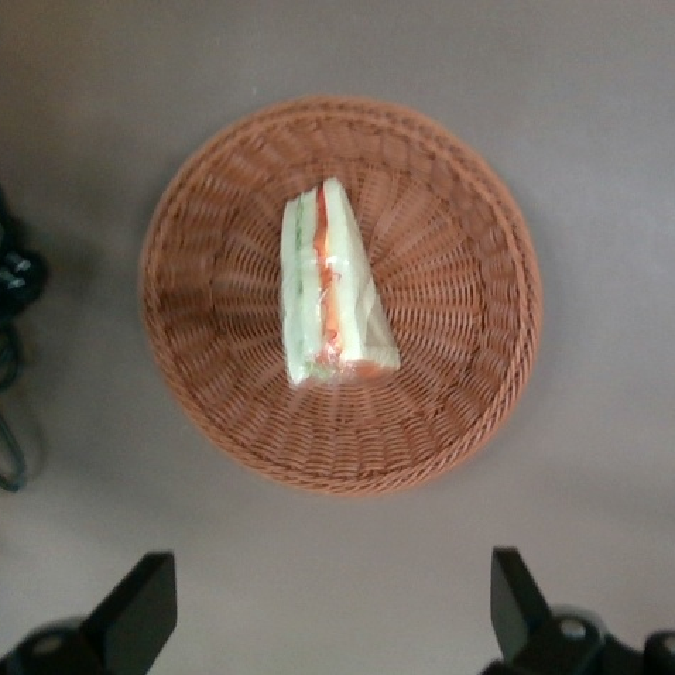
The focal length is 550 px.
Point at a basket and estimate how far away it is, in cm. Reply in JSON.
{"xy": [466, 355], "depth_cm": 43.5}
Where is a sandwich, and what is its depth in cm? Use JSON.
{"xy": [332, 290], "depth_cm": 33.7}
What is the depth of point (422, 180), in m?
0.402
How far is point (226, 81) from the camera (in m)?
0.411
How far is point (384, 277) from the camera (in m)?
0.422
